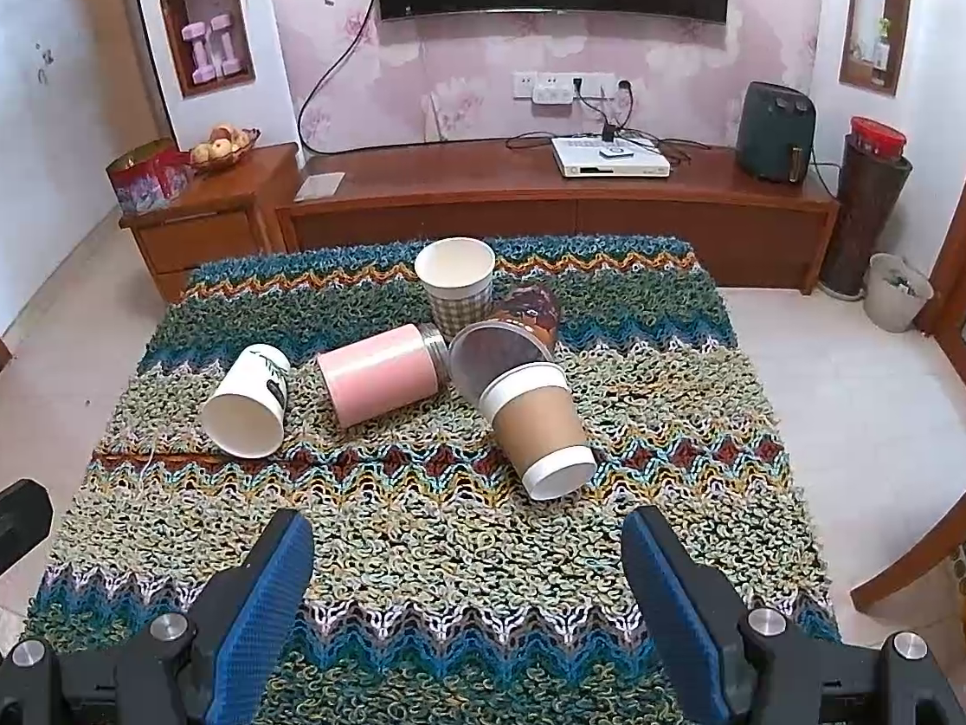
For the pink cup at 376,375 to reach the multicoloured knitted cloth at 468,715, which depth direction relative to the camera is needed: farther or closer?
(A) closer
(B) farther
(A)

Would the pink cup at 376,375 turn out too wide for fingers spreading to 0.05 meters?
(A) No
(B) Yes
(B)

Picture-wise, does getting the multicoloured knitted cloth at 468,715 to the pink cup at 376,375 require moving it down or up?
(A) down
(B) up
(B)

